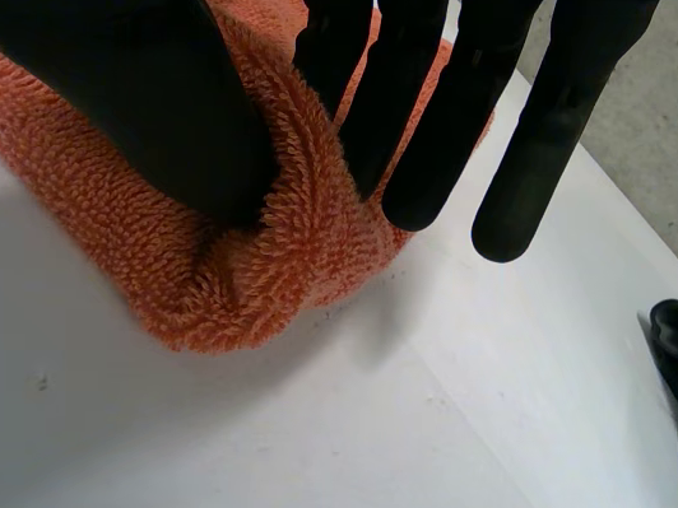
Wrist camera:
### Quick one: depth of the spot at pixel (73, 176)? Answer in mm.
116 mm.

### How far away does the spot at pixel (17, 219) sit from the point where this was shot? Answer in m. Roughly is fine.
0.11 m.

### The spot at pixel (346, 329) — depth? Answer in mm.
150 mm.

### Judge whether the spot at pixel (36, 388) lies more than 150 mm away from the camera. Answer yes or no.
No.

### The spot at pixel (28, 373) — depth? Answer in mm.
96 mm.

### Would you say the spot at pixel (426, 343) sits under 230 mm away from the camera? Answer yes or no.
Yes.

